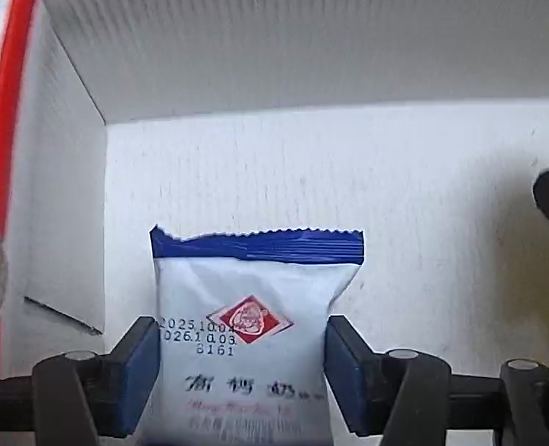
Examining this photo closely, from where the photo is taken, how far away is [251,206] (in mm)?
239

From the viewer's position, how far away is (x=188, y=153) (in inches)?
9.73

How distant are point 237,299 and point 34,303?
0.06m

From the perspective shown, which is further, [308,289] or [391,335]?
[391,335]

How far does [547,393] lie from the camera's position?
86 millimetres

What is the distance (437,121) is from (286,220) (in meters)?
0.09

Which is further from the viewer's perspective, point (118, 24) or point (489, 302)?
point (489, 302)

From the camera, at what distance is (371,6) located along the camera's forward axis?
191 mm

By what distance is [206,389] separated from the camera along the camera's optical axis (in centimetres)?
14.5

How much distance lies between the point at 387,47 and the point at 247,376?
14.2cm

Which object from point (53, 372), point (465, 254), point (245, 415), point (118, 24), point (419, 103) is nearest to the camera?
point (53, 372)

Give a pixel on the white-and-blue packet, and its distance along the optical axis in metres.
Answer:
(248, 334), 0.148 metres

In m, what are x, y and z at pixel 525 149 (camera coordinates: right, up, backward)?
(0.122, 0.034, -0.246)

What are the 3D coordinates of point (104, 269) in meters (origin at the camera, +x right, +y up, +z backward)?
(-0.074, -0.021, -0.232)

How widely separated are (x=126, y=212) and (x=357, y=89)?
0.12m

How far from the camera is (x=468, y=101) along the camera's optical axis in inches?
9.96

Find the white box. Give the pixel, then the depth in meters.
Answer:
(365, 34), 0.204 meters

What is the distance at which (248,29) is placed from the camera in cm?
19.9

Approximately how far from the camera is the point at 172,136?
250mm
